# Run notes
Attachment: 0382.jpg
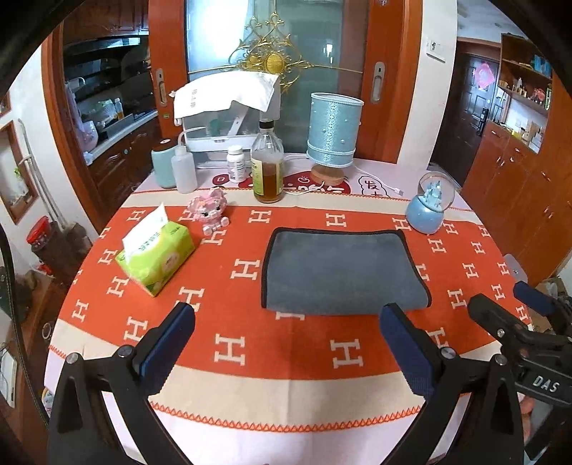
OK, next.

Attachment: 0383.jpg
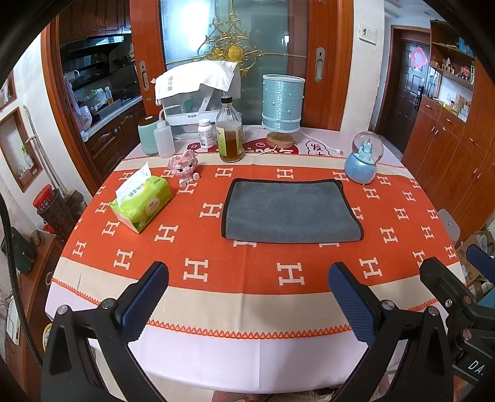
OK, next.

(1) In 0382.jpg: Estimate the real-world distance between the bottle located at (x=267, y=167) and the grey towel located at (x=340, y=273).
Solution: 26.9 cm
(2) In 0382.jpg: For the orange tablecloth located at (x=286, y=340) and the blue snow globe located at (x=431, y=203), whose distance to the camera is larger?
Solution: the blue snow globe
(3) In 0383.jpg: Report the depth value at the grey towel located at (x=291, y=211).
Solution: 41.6 cm
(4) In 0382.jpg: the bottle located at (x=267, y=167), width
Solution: 7.1 cm
